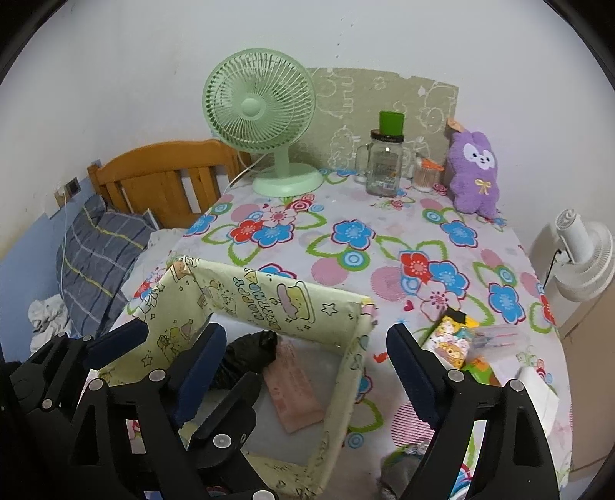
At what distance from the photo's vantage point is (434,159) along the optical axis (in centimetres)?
51.5

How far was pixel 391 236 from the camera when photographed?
15.22 inches

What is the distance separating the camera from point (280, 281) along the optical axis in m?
0.197

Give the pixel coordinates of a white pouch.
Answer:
(538, 389)

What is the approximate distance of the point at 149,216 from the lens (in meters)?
0.824

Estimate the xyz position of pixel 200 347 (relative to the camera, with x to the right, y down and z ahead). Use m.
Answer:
(-0.046, 0.037, 0.091)

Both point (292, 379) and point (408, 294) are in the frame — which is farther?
point (408, 294)

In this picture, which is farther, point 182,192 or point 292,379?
point 182,192

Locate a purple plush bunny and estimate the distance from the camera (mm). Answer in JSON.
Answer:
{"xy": [475, 173], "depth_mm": 399}

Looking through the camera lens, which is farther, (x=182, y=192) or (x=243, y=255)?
(x=182, y=192)

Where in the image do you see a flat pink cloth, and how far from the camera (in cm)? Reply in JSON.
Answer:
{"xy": [294, 389], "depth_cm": 20.0}

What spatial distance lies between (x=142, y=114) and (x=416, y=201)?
3.048 ft

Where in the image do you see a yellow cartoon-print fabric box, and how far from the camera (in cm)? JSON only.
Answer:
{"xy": [277, 296], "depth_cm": 20.7}

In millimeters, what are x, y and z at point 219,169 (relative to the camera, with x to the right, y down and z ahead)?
(-278, -303, 685)

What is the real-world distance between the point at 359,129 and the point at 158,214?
0.839 metres

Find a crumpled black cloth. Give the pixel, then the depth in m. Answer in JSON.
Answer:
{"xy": [246, 352], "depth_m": 0.206}

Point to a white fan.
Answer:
(584, 262)

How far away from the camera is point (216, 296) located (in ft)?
0.800

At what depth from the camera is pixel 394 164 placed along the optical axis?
433mm

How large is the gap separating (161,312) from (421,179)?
57.2cm

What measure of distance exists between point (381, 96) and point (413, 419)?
2.053 ft

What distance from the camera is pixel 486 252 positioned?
0.346 m

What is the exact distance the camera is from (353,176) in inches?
22.56
